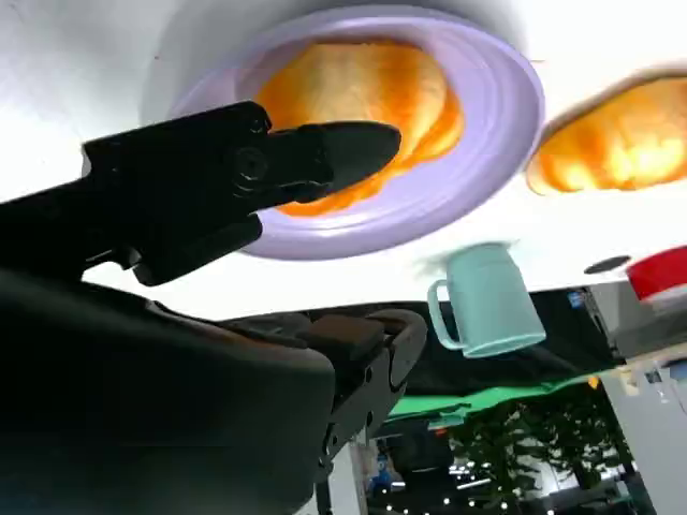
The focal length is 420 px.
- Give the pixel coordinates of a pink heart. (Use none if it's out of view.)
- none
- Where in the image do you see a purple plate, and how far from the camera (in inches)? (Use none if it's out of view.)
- 483,138, 9.6 inches
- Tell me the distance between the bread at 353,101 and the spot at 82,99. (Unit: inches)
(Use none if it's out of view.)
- approximately 4.6 inches
